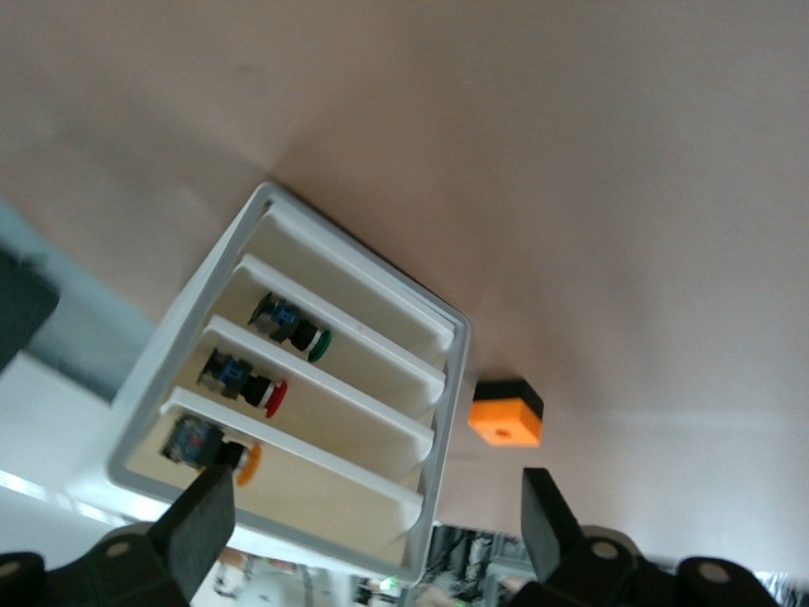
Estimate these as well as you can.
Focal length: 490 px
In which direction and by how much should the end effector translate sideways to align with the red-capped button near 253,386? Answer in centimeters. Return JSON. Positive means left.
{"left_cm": 13.6}

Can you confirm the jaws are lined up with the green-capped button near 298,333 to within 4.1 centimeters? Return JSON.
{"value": false}

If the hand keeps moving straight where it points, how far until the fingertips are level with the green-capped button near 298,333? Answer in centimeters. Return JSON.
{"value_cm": 32.6}

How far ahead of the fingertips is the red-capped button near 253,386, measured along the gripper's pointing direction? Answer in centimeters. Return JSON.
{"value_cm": 29.3}

